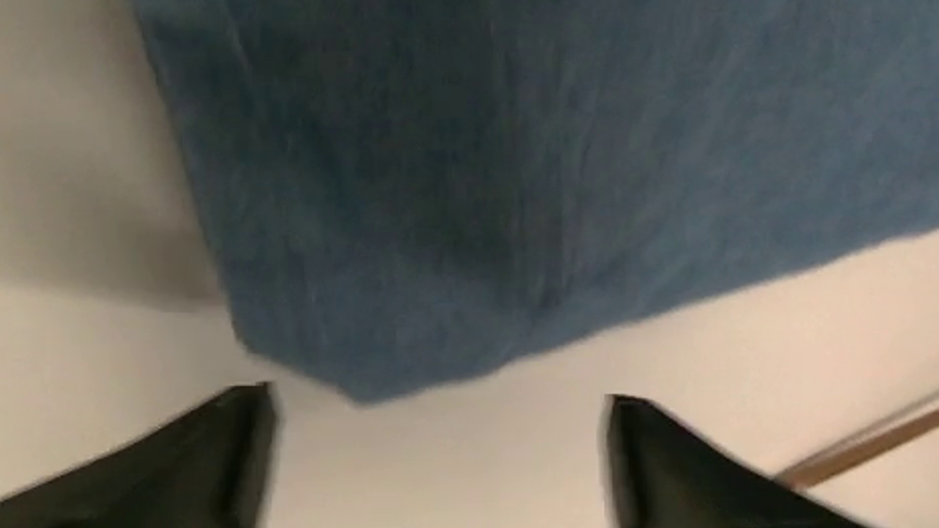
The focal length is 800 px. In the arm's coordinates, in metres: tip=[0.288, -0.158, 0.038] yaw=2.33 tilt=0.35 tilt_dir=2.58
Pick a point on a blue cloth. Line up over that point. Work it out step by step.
Blue cloth: pixel (514, 90)
Where the gripper would land: (395, 312)
Offset right in the image ≈ 0.023 m
Offset up in the image ≈ 0.049 m
Image right, in the arm's axes = (cos(yaw), sin(yaw)) = (cos(2.33), sin(2.33)) = (-0.688, 0.725)
Image up, in the arm's axes = (-sin(yaw), cos(yaw)) = (-0.725, -0.688)
Move = offset right × image right + offset up × image up = 0.023 × (-0.688, 0.725) + 0.049 × (-0.725, -0.688) = (-0.051, -0.017) m
New position = tip + move = (0.288, -0.158) + (-0.051, -0.017) = (0.237, -0.175) m
Length of the move = √((-0.051)² + (-0.017)²) = 0.054 m
Already lined up (within 0.02 m)? 0.054 ≥ 0.02, so no
